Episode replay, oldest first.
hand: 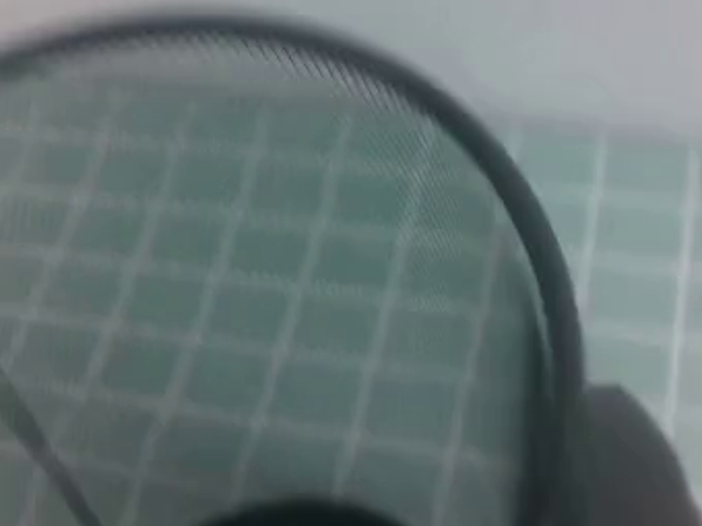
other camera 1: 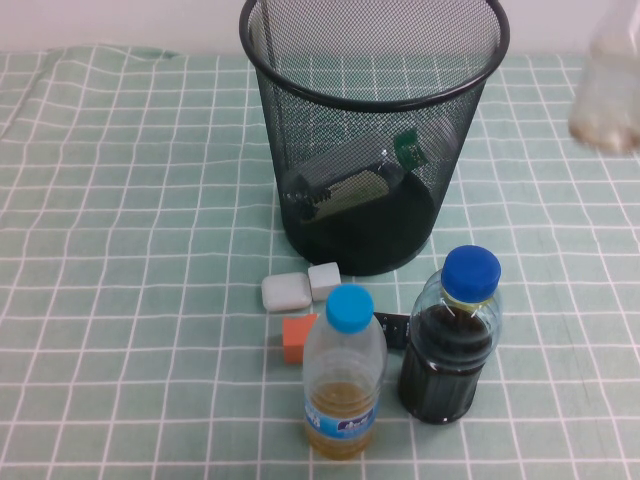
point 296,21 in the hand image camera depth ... 21 inches
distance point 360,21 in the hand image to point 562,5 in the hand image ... 3 inches
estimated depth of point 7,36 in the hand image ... 23 inches
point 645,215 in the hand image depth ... 22 inches
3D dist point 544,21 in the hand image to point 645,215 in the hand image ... 5 inches
